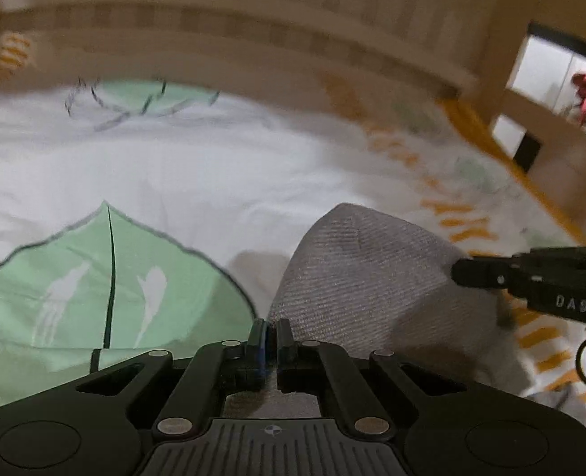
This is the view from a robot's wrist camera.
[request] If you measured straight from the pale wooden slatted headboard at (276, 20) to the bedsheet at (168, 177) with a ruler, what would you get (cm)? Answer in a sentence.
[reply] The 3D distance between the pale wooden slatted headboard at (276, 20) and the bedsheet at (168, 177) comes to 67.7 centimetres.
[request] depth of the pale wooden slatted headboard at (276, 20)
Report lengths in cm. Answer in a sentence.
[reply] The z-distance from the camera to the pale wooden slatted headboard at (276, 20) is 75.0 centimetres.
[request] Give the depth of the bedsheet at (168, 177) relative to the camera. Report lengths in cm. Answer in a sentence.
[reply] The depth at the bedsheet at (168, 177) is 32.2 centimetres.
